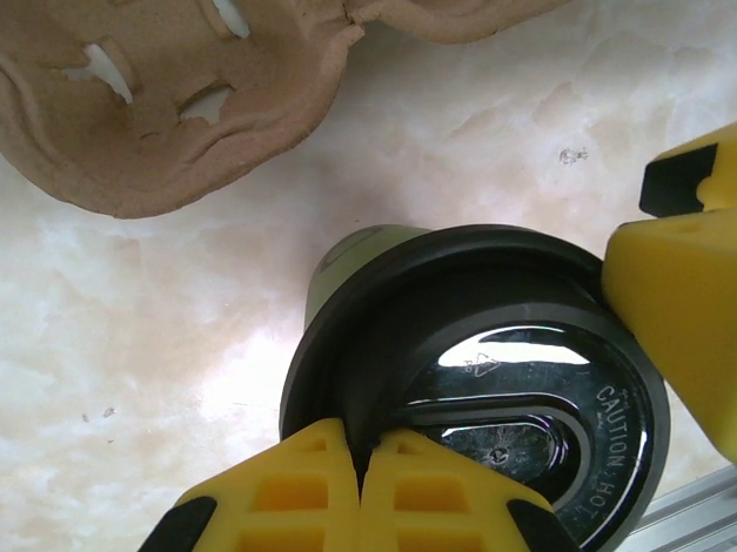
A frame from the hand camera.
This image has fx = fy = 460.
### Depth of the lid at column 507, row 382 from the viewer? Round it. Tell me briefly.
From the lens, the lid at column 507, row 382 is about 9 cm away.

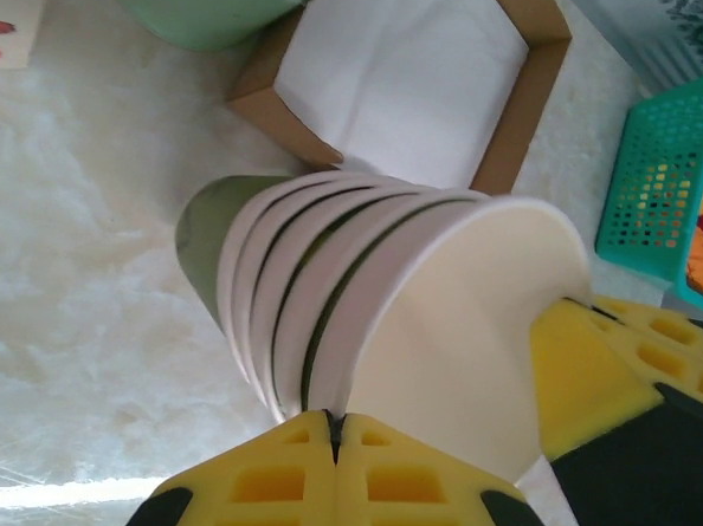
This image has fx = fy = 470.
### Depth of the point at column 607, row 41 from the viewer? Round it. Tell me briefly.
From the lens, the point at column 607, row 41 is about 55 cm away.

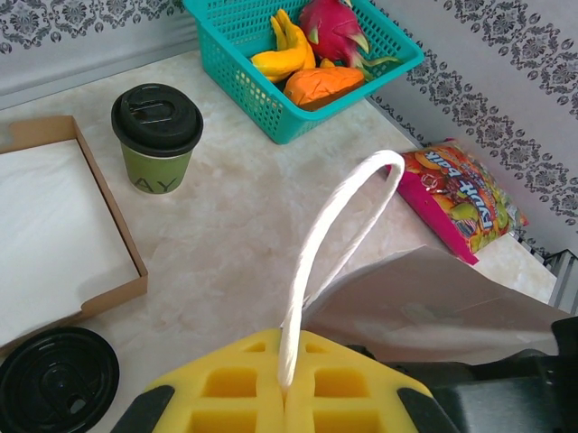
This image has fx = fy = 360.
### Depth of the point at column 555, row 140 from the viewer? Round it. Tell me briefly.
From the lens, the point at column 555, row 140 is about 58 cm away.

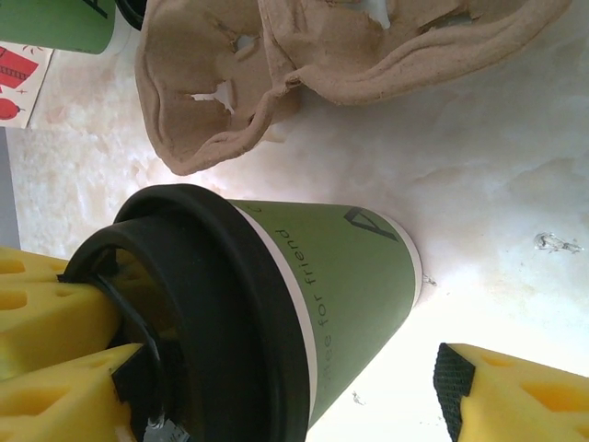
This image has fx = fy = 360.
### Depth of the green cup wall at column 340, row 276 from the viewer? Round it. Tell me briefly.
From the lens, the green cup wall at column 340, row 276 is about 10 cm away.

